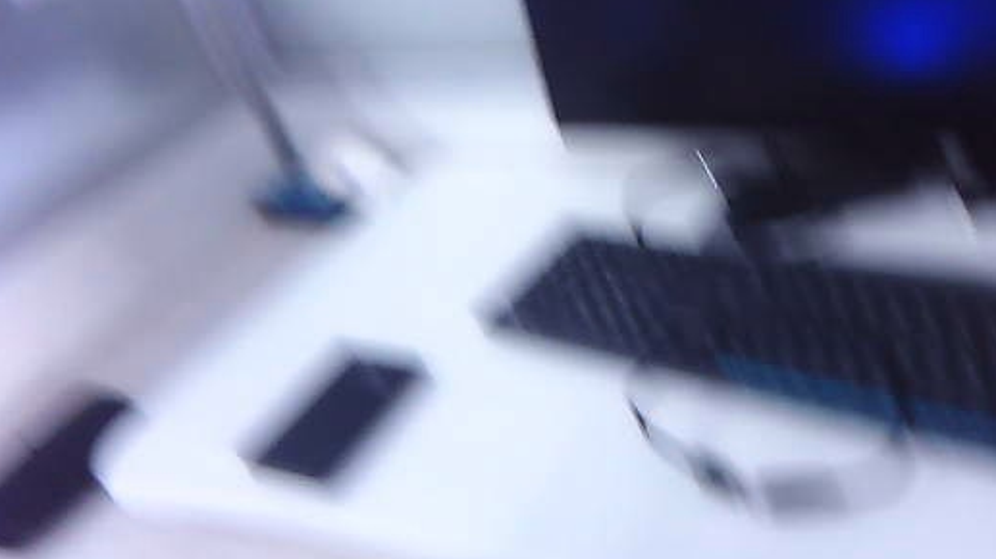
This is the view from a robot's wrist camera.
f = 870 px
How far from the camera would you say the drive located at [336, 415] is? Seen from the camera, the drive located at [336, 415] lies at a depth of 0.632 m.
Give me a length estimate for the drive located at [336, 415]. In real life, the drive located at [336, 415] is about 0.110 m long.
